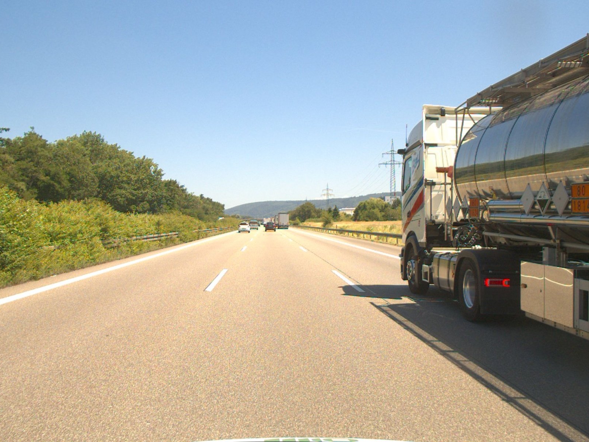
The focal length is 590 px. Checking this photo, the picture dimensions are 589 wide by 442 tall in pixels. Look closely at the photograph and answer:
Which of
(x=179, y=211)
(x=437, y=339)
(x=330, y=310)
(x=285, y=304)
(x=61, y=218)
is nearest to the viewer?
(x=437, y=339)

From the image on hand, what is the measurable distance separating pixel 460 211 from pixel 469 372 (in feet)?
18.8

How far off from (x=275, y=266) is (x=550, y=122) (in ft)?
46.6

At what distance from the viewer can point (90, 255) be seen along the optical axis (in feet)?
64.7

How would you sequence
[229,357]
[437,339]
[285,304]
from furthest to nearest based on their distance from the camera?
[285,304], [437,339], [229,357]

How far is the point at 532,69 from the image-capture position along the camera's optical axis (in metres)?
8.34

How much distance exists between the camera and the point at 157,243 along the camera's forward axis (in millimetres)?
33625

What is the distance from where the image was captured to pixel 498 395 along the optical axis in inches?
214

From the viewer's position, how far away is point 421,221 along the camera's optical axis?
12790 mm

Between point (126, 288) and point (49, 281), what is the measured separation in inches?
108

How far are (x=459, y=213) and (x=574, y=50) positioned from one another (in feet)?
15.3

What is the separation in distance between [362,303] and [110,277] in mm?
7858

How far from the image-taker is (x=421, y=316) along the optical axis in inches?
392

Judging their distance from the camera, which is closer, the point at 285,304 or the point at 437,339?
the point at 437,339

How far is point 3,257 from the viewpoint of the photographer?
13457mm

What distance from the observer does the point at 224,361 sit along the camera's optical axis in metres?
6.64

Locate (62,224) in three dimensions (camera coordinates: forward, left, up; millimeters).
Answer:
(18498, 7296, -105)

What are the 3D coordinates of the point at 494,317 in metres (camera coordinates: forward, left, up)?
(8.61, -2.87, -1.32)

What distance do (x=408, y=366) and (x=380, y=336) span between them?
1.70m

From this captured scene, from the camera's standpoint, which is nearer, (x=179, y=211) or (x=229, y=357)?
(x=229, y=357)

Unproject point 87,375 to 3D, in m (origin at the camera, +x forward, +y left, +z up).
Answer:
(5.94, 2.08, -1.48)

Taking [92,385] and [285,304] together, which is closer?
[92,385]

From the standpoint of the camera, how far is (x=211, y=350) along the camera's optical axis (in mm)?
7260
